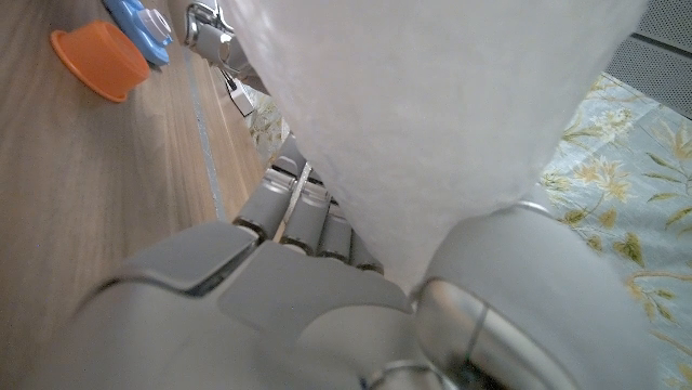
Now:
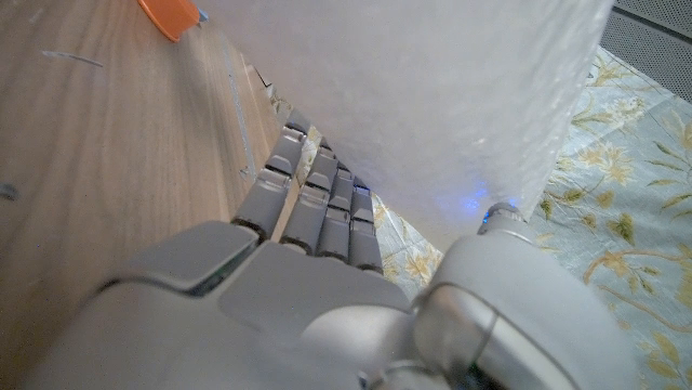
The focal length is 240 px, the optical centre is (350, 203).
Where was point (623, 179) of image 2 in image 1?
[623, 195]
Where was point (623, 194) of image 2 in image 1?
[625, 212]
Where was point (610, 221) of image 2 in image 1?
[616, 242]
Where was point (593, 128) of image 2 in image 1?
[584, 143]
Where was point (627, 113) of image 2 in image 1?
[616, 125]
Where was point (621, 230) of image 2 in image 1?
[628, 251]
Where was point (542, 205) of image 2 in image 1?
hidden
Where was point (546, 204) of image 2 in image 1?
hidden
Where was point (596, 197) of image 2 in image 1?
[598, 217]
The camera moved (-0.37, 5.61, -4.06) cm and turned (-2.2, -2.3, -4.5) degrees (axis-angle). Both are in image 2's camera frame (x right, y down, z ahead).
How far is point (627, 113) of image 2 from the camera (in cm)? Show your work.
Same point in image 1: (616, 125)
Lens distortion: small
Without the rotation = (616, 125) rotated by (2.2, 2.3, 4.5) degrees = (648, 134)
Parallax in x = 648 − 627 = 21 px
Pixels from centre = 648 − 350 = 298 px
Depth = (focal length × move right − pixels from centre × move ahead) ÷ parallax = (240 × (-0.37) − 298 × (-4.06)) ÷ 21 = (-88.8 − (-1209.88)) ÷ 21 = 1121.08 ÷ 21 = 53.4 cm
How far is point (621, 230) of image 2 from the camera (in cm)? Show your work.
Same point in image 1: (628, 251)
Lens distortion: small
Without the rotation = (628, 251) rotated by (2.2, 2.3, 4.5) degrees = (644, 266)
Parallax in y = 266 − 230 = 36 px
Pixels from centre = 266 − 203 = 63 px
Depth = (focal length × move down − pixels from centre × move ahead) ÷ parallax = (240 × 5.61 − 63 × (-4.06)) ÷ 36 = (1346.4 − (-255.78)) ÷ 36 = 1602.18 ÷ 36 = 44.5 cm
